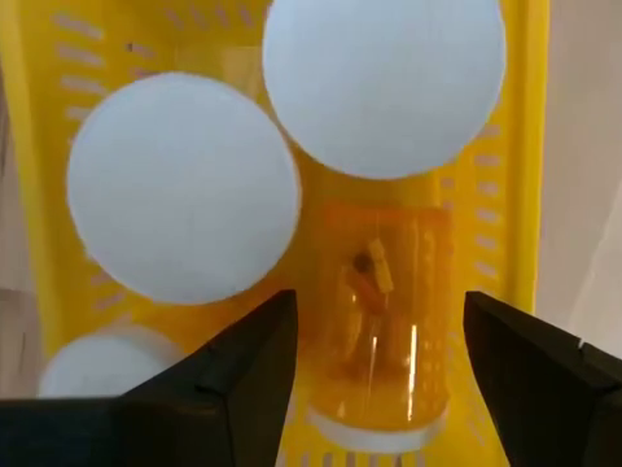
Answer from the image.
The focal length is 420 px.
If the yellow basket at (58, 44) were picked up and set down at the white cap at (185, 177), which way would it have moved across the image: left or right?
Answer:
right
Is the yellow basket at (58, 44) down or up from the white cap at (185, 177), going by the image?
Answer:
up
